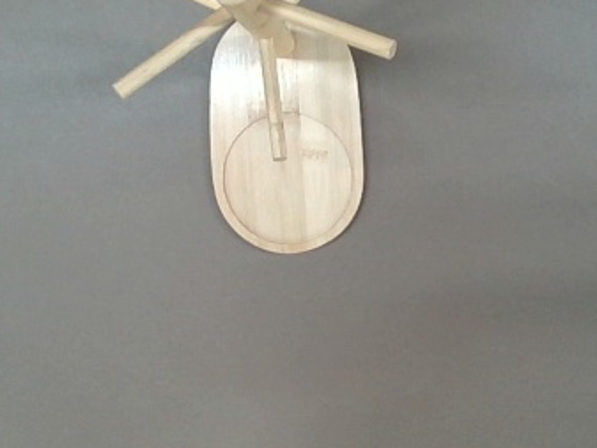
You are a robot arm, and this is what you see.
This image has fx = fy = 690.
camera-to-pixel (238, 209) distance: 63.7 centimetres.
range to pixel (103, 179): 65.0 centimetres.
distance pixel (103, 179) to pixel (234, 409): 25.6 centimetres.
camera depth of pixel (234, 409): 67.6 centimetres.
distance from camera to pixel (36, 89): 64.1 centimetres.
pixel (84, 45) camera distance: 63.2 centimetres.
pixel (328, 347) camera distance: 66.1 centimetres.
